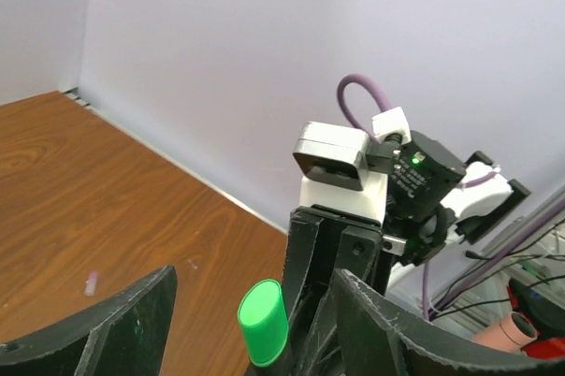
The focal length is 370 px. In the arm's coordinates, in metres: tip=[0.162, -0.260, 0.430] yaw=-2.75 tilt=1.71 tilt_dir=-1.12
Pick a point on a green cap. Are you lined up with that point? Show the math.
Green cap: pixel (264, 324)
Going straight down, the gripper lands at: (238, 298)
Gap right in the image ≈ 0.012 m
Gap up in the image ≈ -0.009 m
Image right, in the arm's axes = (cos(yaw), sin(yaw)) = (cos(-2.75), sin(-2.75)) = (-0.924, -0.382)
Image up, in the arm's axes = (-sin(yaw), cos(yaw)) = (0.382, -0.924)
Move = gap right * image right + gap up * image up = 0.012 * (-0.924, -0.382) + (-0.009) * (0.382, -0.924) = (-0.015, 0.004) m
Target = tip + move = (0.162, -0.260) + (-0.015, 0.004) = (0.147, -0.256) m
Length of the move = sqrt((-0.015)^2 + 0.004^2) = 0.016 m
Lined up (within 0.02 m)? 0.016 < 0.02, so yes
